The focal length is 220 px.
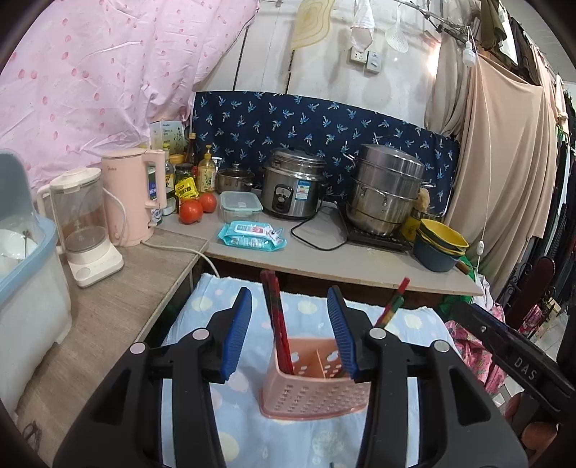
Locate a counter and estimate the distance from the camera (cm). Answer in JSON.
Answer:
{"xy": [324, 256], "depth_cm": 68.8}

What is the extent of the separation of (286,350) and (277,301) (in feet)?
0.23

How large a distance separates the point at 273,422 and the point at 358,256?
585mm

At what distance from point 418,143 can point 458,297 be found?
2.600 feet

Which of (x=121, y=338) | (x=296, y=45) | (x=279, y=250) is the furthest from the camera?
(x=296, y=45)

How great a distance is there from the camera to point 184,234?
23.34 inches

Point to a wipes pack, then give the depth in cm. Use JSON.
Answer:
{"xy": [252, 236], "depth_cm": 64.0}

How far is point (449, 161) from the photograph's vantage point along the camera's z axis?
91.6cm

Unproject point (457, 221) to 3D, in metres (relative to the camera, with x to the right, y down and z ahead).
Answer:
(0.928, -0.067, 0.957)

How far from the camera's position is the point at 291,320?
1.478ft

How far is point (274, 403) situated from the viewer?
0.753ft

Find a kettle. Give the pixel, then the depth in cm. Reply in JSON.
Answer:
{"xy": [135, 196], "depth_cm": 45.2}

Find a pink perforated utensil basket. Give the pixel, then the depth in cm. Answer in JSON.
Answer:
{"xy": [313, 394], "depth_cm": 21.5}

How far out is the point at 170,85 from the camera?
27.07 inches

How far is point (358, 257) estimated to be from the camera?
0.72 m

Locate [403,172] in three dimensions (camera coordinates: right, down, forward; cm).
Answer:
(39.5, -21.0, 67.3)

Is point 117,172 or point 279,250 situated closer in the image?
point 117,172

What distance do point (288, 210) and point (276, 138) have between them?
1.367ft

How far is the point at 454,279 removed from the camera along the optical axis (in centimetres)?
69.5

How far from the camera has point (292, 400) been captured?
0.22m

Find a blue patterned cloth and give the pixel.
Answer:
(252, 443)

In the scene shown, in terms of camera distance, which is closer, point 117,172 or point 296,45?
point 117,172
